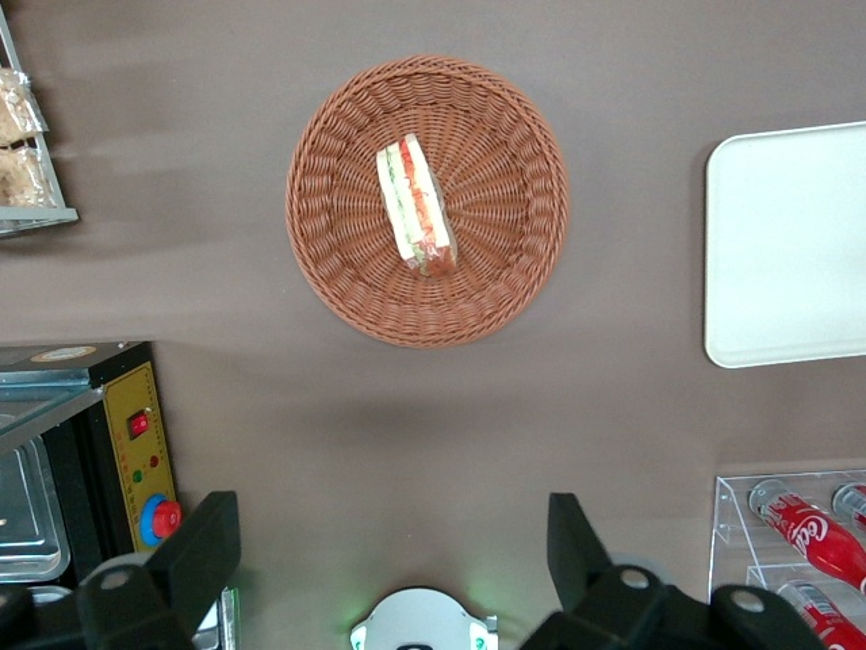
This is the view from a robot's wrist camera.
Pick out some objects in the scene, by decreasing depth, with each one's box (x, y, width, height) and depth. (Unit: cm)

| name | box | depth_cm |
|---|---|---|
| clear plastic bin | [708, 470, 158, 162] | 69.2 |
| white tray | [705, 122, 161, 246] | 60.9 |
| silver metal tray | [0, 437, 70, 145] | 59.1 |
| red soda bottle | [778, 581, 88, 69] | 58.8 |
| brown wicker basket | [287, 56, 281, 292] | 57.0 |
| red soda bottle | [748, 479, 118, 113] | 55.6 |
| gray metal rack | [0, 8, 78, 230] | 55.3 |
| wrapped sandwich | [376, 134, 81, 144] | 48.1 |

